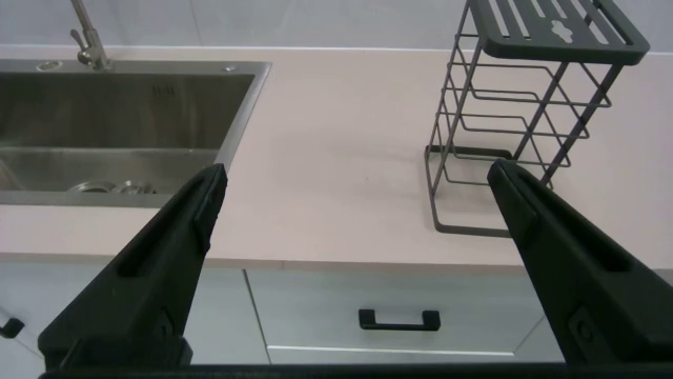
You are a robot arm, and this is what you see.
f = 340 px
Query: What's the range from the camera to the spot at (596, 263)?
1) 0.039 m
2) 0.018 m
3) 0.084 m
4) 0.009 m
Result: 3
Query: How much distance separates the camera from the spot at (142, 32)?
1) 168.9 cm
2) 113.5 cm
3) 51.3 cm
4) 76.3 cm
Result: 4
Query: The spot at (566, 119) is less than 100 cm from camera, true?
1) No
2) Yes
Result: 2
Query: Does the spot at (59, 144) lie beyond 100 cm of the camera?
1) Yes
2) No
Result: 2
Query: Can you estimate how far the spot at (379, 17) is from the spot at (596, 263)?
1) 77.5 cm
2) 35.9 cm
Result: 1
